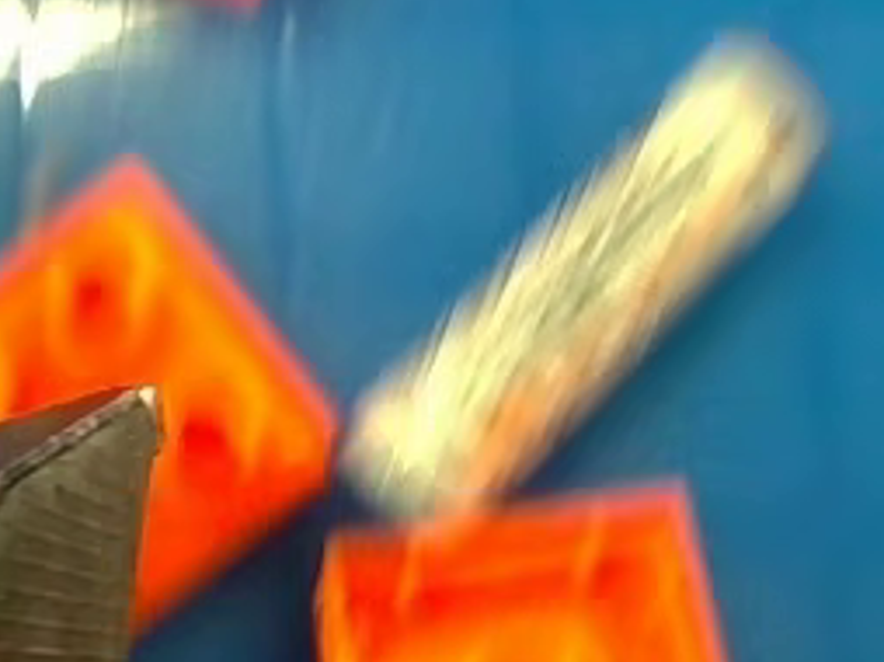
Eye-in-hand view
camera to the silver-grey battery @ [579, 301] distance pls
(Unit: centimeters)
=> 12.4 cm
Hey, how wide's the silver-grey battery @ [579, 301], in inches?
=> 0.6 in
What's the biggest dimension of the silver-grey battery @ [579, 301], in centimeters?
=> 6.0 cm
